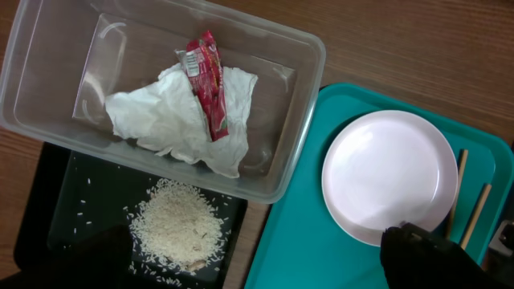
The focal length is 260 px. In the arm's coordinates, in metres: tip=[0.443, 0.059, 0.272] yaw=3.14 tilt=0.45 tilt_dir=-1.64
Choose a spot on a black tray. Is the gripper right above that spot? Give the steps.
Black tray: pixel (48, 185)
Going straight down, the gripper lands at: (251, 166)
Error right in the picture ≈ -0.277 m
Error up in the picture ≈ -0.026 m
Picture right, in the arm's axes = (cos(yaw), sin(yaw)) = (cos(3.14), sin(3.14)) = (-1.000, 0.002)
Picture up, in the arm's axes = (-sin(yaw), cos(yaw)) = (-0.002, -1.000)
Move = error right * picture right + error up * picture up = -0.277 * (-1.000, 0.002) + (-0.026) * (-0.002, -1.000) = (0.277, 0.025) m
Goal = tip + move = (0.443, 0.059) + (0.277, 0.025) = (0.720, 0.084) m
Length of the move = sqrt(0.277^2 + 0.025^2) = 0.278 m
Lined up (within 0.02 m)? 0.278 >= 0.02, so no
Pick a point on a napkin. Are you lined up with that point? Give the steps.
Napkin: pixel (168, 120)
Going straight down, the gripper lands at: (251, 166)
Error right in the picture ≈ -0.112 m
Error up in the picture ≈ 0.062 m
Picture right, in the arm's axes = (cos(yaw), sin(yaw)) = (cos(3.14), sin(3.14)) = (-1.000, 0.002)
Picture up, in the arm's axes = (-sin(yaw), cos(yaw)) = (-0.002, -1.000)
Move = error right * picture right + error up * picture up = -0.112 * (-1.000, 0.002) + 0.062 * (-0.002, -1.000) = (0.112, -0.062) m
Goal = tip + move = (0.443, 0.059) + (0.112, -0.062) = (0.555, -0.003) m
Length of the move = sqrt(0.112^2 + (-0.062)^2) = 0.128 m
Lined up (within 0.02 m)? 0.128 >= 0.02, so no
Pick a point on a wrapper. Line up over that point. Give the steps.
Wrapper: pixel (207, 80)
Going straight down, the gripper lands at: (251, 166)
Error right in the picture ≈ -0.059 m
Error up in the picture ≈ 0.115 m
Picture right, in the arm's axes = (cos(yaw), sin(yaw)) = (cos(3.14), sin(3.14)) = (-1.000, 0.002)
Picture up, in the arm's axes = (-sin(yaw), cos(yaw)) = (-0.002, -1.000)
Move = error right * picture right + error up * picture up = -0.059 * (-1.000, 0.002) + 0.115 * (-0.002, -1.000) = (0.059, -0.115) m
Goal = tip + move = (0.443, 0.059) + (0.059, -0.115) = (0.502, -0.056) m
Length of the move = sqrt(0.059^2 + (-0.115)^2) = 0.129 m
Lined up before the move (within 0.02 m)? 0.129 >= 0.02, so no
